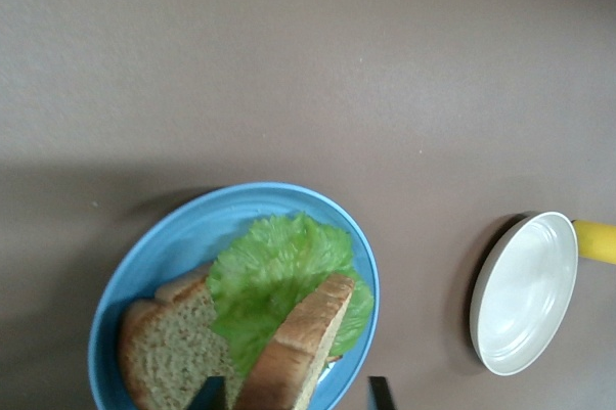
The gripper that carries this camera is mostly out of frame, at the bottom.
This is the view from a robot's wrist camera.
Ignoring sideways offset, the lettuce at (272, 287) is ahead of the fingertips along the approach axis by 9.1 cm.
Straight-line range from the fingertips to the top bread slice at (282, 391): 2.9 cm.
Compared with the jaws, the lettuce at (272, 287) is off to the left.
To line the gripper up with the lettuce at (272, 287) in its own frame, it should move 2.1 cm left and 2.8 cm up.
